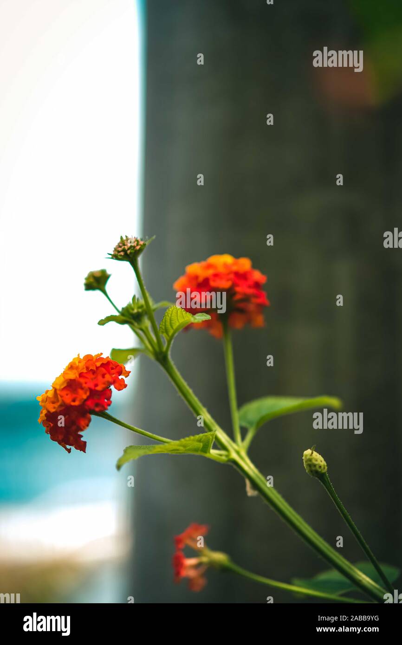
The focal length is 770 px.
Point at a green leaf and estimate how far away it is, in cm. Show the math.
Position in the image: (281, 408)
Endpoints: (239, 415), (339, 399)
Size in the image = sqrt((339 - 239)^2 + (415 - 399)^2) = 101 px
True size: about 3.5 cm
Depth = focal length * true size / size in the image = 770 * 3.5 / 101 = 26.7 cm
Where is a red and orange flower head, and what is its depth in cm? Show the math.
Position in the image: (232, 287)
Endpoints: (186, 271), (263, 309)
Size in the image = sqrt((263 - 186)^2 + (309 - 271)^2) = 86 px
True size: about 2.9 cm
Depth = focal length * true size / size in the image = 770 * 2.9 / 86 = 26.0 cm
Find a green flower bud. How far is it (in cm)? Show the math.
Position in the image: (129, 248)
Endpoints: (110, 256), (153, 238)
Size in the image = sqrt((153 - 110)^2 + (256 - 238)^2) = 47 px
True size: about 1.4 cm
Depth = focal length * true size / size in the image = 770 * 1.4 / 47 = 22.9 cm
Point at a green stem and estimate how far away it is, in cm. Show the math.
Position in the image: (271, 491)
Endpoints: (159, 362), (378, 602)
Size in the image = sqrt((378 - 159)^2 + (602 - 362)^2) = 325 px
True size: about 9.6 cm
Depth = focal length * true size / size in the image = 770 * 9.6 / 325 = 22.7 cm
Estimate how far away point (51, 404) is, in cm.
21.3
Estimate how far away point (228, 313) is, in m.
0.268
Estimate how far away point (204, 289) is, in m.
0.255
